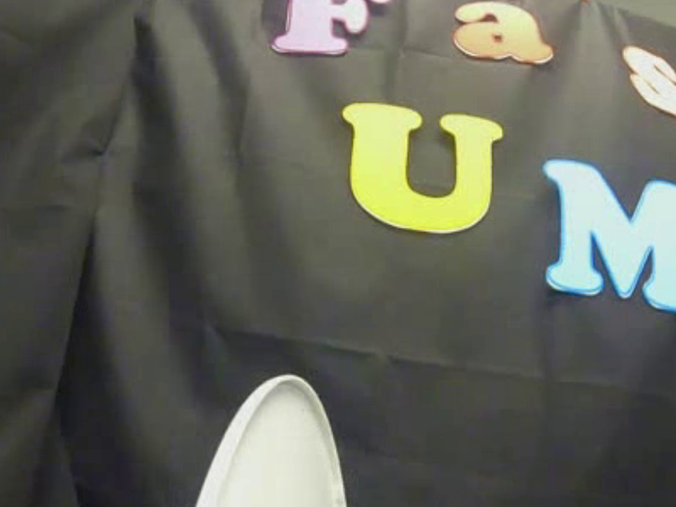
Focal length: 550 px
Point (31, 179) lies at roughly 88.7 cm from the camera.
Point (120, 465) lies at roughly 86.8 cm from the camera.
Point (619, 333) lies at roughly 95.0 cm from the camera.
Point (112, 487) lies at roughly 85.4 cm from the camera.
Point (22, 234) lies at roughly 85.4 cm from the camera.
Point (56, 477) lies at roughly 83.0 cm from the camera.
